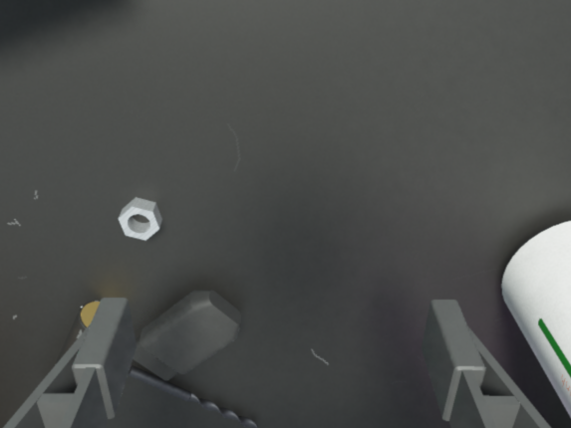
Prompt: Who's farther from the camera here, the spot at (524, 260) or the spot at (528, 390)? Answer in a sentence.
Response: Comparing how far the spot at (524, 260) and the spot at (528, 390) are from the camera, the farther is the spot at (528, 390).

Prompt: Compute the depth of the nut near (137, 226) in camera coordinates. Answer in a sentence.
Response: The estimated depth of the nut near (137, 226) from the camera is 198mm.

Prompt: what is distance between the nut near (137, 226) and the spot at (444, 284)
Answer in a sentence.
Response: The actual distance between the nut near (137, 226) and the spot at (444, 284) is close to 125mm.

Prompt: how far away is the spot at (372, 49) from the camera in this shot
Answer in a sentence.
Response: The z-distance from the camera to the spot at (372, 49) is 169mm.

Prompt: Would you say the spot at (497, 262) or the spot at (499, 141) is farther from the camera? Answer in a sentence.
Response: Between the spot at (497, 262) and the spot at (499, 141), the object deeper in the scene is the spot at (497, 262).

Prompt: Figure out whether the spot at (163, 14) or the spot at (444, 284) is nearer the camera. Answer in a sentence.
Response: Weighing the spot at (444, 284) against the spot at (163, 14) for camera distance, the nearer is the spot at (163, 14).

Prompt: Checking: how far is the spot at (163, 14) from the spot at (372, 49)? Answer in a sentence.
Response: The spot at (163, 14) and the spot at (372, 49) sit about 65mm from each other.

